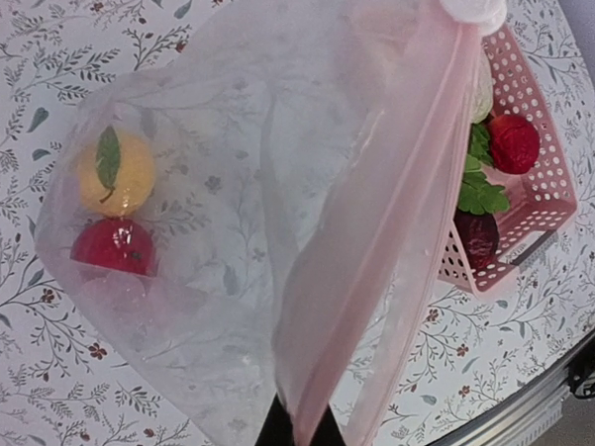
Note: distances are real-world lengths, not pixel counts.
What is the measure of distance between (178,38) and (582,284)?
27.04 inches

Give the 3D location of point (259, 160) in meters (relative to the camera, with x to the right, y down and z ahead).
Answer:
(-0.035, -0.058, 0.312)

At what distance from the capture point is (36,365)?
26.6 centimetres

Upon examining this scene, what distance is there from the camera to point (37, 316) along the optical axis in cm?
26.9

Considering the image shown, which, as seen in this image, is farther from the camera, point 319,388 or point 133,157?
point 133,157

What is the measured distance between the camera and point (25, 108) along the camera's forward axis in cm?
26.6

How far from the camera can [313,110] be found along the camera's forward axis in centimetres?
30.9

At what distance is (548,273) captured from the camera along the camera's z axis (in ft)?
1.316

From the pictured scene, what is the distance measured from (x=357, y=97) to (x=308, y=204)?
112mm

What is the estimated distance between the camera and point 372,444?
340 millimetres

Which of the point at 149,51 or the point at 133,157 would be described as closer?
the point at 133,157

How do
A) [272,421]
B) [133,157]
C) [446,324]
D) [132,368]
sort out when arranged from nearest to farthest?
[272,421], [133,157], [132,368], [446,324]

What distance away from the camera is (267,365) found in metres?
0.313

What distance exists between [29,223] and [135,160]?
0.145 meters

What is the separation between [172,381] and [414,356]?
0.863ft

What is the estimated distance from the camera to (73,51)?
0.278 meters

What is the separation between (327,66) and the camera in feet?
1.004

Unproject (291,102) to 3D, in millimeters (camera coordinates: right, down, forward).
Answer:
(-6, -116, 312)

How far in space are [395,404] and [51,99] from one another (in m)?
0.511

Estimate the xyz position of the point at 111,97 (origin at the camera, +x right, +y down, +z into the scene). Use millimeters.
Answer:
(-187, -125, 288)

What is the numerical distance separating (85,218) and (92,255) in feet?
0.153

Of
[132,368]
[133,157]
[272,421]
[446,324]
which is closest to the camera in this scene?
[272,421]

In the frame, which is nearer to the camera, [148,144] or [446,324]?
[148,144]
